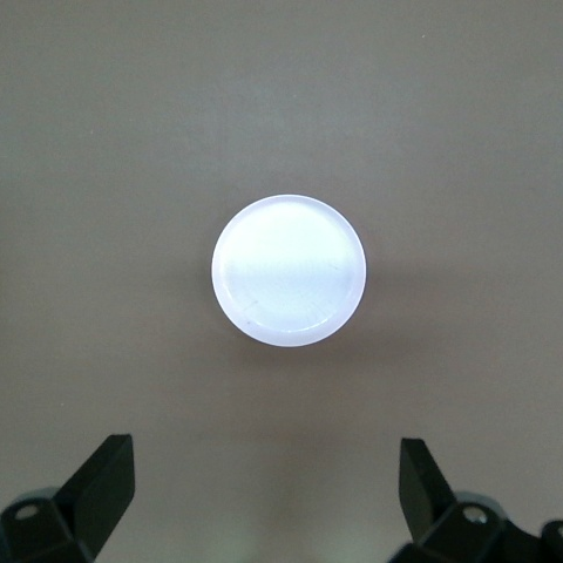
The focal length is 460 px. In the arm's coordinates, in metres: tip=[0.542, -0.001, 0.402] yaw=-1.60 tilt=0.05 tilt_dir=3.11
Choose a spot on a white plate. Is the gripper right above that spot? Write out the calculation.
White plate: pixel (289, 260)
Going straight down, the gripper lands at: (288, 278)
Error right in the picture ≈ 0.000 m
Error up in the picture ≈ 0.022 m
Picture right, in the arm's axes = (cos(yaw), sin(yaw)) = (cos(-1.60), sin(-1.60)) = (-0.029, -1.000)
Picture up, in the arm's axes = (-sin(yaw), cos(yaw)) = (1.000, -0.029)
Move = error right × picture right + error up × picture up = 0.000 × (-0.029, -1.000) + 0.022 × (1.000, -0.029) = (0.022, -0.001) m
New position = tip + move = (0.542, -0.001) + (0.022, -0.001) = (0.564, -0.002) m
Distance to move = √(0.022² + (-0.001)²) = 0.022 m
Lined up (within 0.02 m)? 0.022 ≥ 0.02, so no
